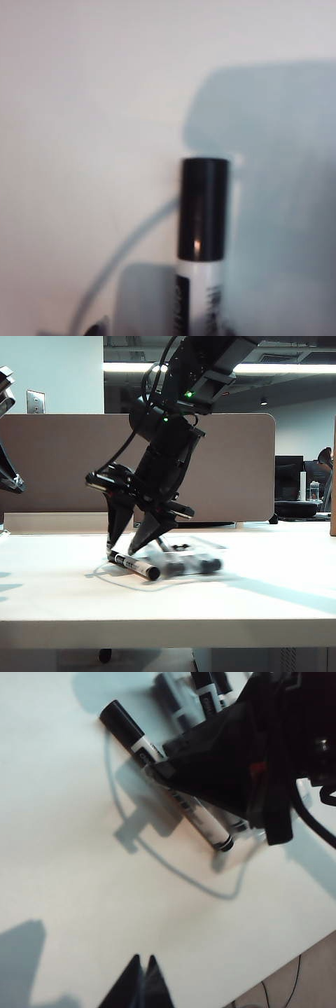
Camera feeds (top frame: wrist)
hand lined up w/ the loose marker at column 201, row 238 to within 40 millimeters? Yep
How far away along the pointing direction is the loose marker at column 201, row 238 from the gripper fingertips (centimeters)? 2.3 centimeters
